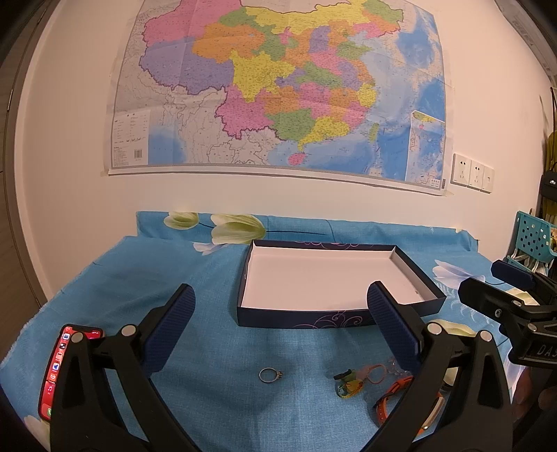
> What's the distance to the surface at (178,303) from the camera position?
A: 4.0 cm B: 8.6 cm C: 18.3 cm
B
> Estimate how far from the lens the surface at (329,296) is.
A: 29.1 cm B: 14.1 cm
A
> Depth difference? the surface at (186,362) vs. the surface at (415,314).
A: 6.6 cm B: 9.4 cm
B
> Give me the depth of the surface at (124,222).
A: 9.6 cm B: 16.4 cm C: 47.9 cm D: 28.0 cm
C
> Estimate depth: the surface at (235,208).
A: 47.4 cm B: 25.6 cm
A
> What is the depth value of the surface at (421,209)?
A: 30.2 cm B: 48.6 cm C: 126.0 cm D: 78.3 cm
B
